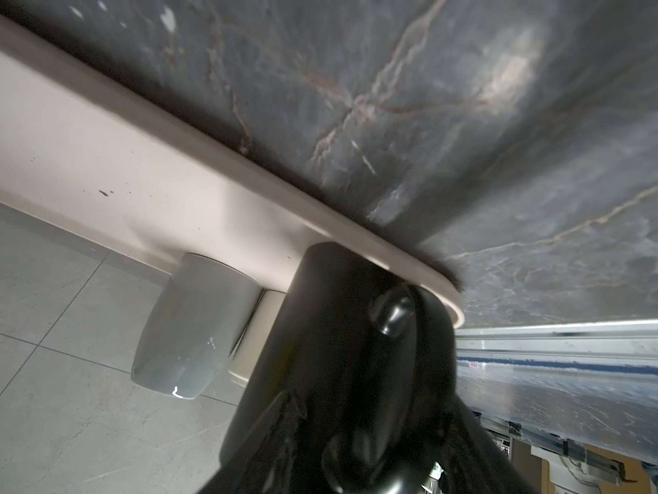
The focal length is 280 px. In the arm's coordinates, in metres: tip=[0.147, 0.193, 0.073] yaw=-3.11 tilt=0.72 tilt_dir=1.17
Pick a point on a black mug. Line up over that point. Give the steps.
Black mug: at (332, 341)
Spot straight below the gripper: (364, 405)
Error right in the picture ≈ -0.019 m
Error up in the picture ≈ -0.010 m (measured parallel to the ground, though from here the point appears above the landing spot)
Picture right, in the arm's axes = (cos(yaw), sin(yaw)) = (cos(-3.11), sin(-3.11)) = (-1.000, -0.032)
Picture up, in the arm's axes = (-sin(yaw), cos(yaw)) = (0.032, -1.000)
Move = error right · picture right + error up · picture up = -0.019 · (-1.000, -0.032) + (-0.010) · (0.032, -1.000) = (0.019, 0.011) m
Goal = tip + move = (0.147, 0.193) + (0.019, 0.011) = (0.166, 0.204) m
Distance to move = √(0.019² + 0.011²) = 0.022 m
Lined up before moving (within 0.02 m)? 0.022 ≥ 0.02, so no
